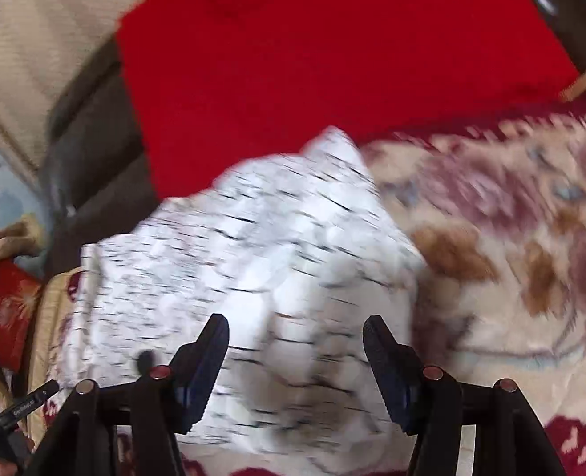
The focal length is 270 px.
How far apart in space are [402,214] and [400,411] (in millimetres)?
191

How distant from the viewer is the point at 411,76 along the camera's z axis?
0.34 metres

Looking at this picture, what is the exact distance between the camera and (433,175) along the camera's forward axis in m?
0.25

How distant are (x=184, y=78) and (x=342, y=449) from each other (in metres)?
0.57

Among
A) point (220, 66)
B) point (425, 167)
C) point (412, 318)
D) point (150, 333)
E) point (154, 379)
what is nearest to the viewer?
point (154, 379)

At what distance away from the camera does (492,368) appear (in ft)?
0.43

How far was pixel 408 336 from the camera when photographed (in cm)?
16.6

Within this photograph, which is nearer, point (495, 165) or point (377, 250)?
point (377, 250)

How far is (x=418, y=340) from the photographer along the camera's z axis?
0.545 feet

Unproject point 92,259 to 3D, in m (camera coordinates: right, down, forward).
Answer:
(-0.343, 0.034, 0.376)

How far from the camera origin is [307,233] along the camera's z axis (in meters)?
0.23

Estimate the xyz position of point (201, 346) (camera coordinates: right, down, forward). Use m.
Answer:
(-0.034, 0.040, 0.092)

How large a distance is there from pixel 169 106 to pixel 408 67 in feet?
1.39

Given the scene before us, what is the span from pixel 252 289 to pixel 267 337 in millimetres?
46

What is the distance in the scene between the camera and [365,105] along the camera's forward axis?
0.38 metres

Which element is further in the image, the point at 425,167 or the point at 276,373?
the point at 425,167

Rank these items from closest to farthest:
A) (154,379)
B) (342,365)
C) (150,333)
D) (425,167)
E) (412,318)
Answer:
(154,379), (342,365), (412,318), (150,333), (425,167)

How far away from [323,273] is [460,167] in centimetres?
20.7

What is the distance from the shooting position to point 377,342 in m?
0.09

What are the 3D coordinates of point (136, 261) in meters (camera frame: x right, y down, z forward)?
(-0.212, 0.030, 0.326)

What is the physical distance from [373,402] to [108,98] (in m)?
0.73

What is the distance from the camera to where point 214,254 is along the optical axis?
26.2 cm

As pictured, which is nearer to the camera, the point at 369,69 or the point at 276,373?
the point at 276,373
